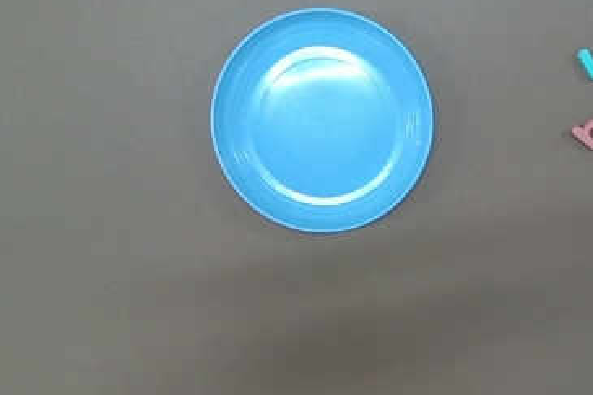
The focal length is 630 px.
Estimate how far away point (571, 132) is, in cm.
59.4
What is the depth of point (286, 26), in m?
0.553
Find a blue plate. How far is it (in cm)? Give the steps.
Pixel: (322, 106)
Endpoints: (322, 8), (322, 231)
Size in pixels = 231 − 8 = 223 px
Real size ≈ 19.8 cm
Distance = focal length × real size / size in pixels = 630 × 19.8 / 223 = 55.9 cm
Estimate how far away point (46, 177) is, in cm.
58.4
